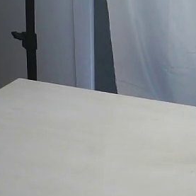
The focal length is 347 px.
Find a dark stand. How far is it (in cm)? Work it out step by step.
Position in the image: (30, 36)
Edges: (12, 34), (35, 33)
Size in the image = sqrt((35 - 12)^2 + (34 - 33)^2) = 23 px
Actual size: about 5.7 cm
Depth = focal length * actual size / size in the image = 347 * 5.7 / 23 = 86.0 cm
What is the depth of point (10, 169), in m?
0.47
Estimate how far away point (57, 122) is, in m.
0.59
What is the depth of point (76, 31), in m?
1.00
